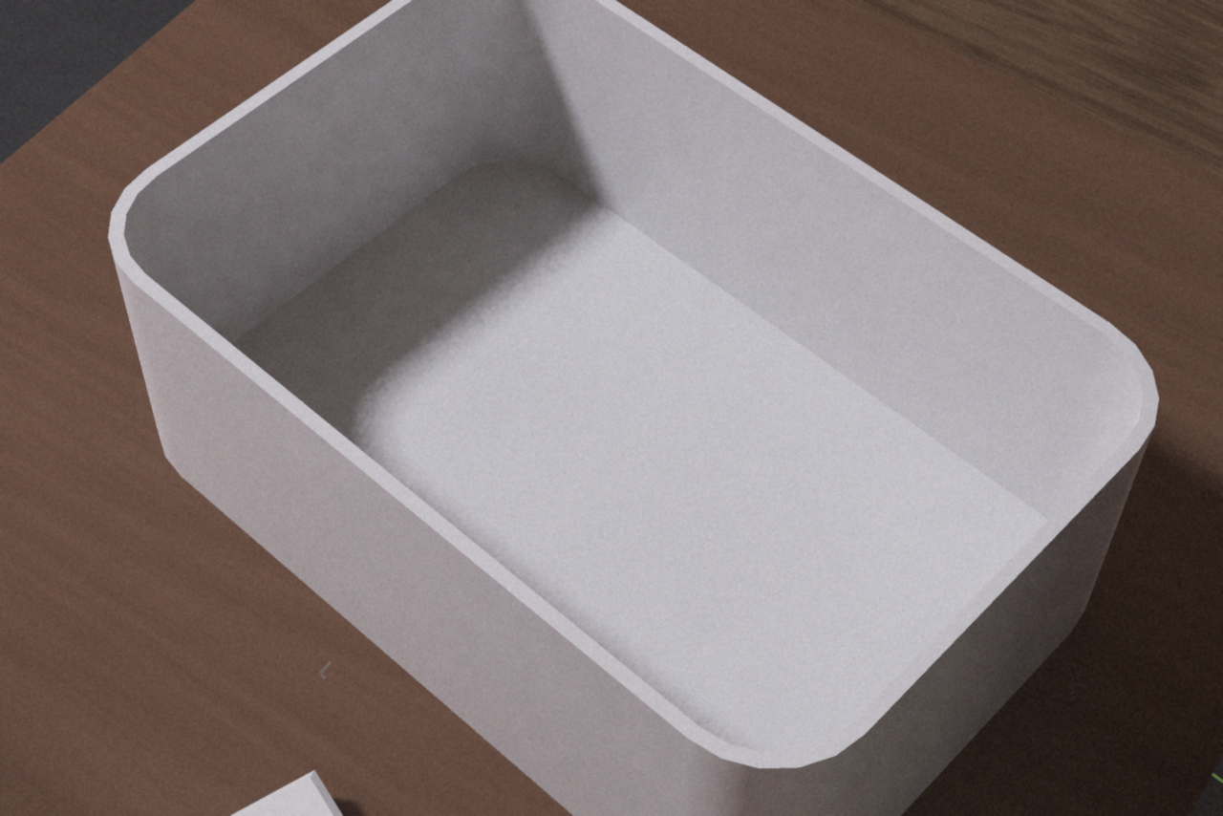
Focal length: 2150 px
Distance (point 1048,418, the bin located at 630,408) - 0.105 m
point 417,510 vs point 498,238 nearer - point 417,510
camera range to point 329,77 - 0.511 m
